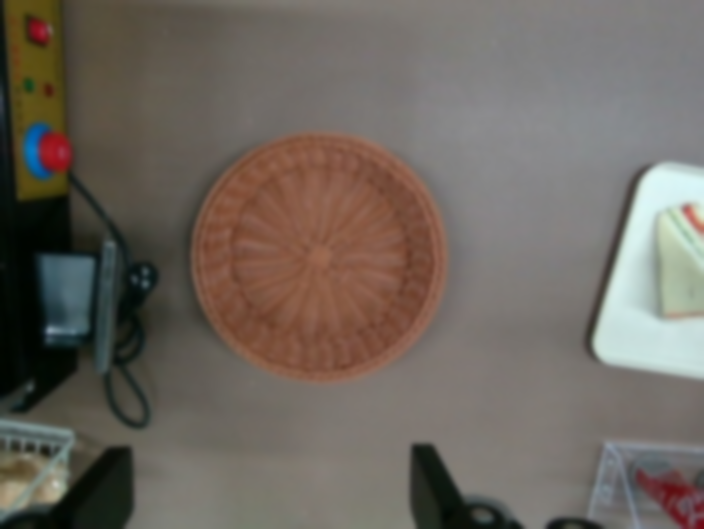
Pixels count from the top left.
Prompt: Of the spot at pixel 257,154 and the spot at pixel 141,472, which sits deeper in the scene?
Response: The spot at pixel 141,472

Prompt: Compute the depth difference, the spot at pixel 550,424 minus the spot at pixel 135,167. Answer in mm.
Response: 96mm

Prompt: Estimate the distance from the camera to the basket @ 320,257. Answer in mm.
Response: 587mm

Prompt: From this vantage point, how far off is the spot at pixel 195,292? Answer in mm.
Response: 608mm

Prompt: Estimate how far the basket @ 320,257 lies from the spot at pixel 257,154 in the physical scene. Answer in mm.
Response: 143mm

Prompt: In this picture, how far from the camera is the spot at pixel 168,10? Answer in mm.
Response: 538mm

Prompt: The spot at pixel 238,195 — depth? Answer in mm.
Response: 555mm

